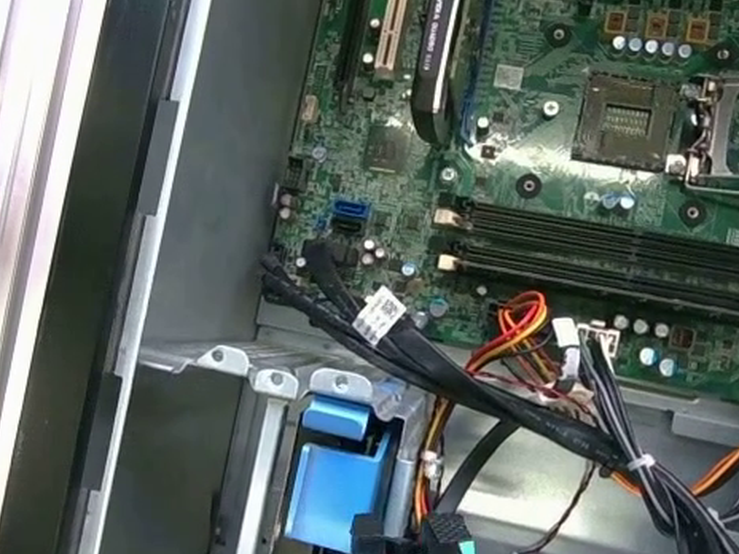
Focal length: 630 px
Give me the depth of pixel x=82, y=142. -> about 16.9 cm
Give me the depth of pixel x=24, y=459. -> about 16.5 cm
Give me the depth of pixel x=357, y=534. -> about 14.0 cm
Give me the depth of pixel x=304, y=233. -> about 32.0 cm
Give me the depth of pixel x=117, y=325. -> about 16.9 cm
